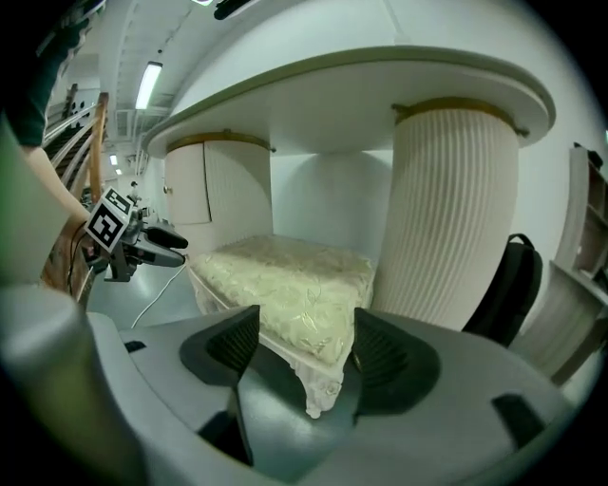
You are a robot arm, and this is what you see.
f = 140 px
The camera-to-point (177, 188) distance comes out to 30 centimetres.
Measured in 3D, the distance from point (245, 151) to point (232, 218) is 20 centimetres.
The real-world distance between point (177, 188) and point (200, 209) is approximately 9 centimetres.
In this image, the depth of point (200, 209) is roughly 34 centimetres.
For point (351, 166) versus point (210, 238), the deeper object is point (351, 166).
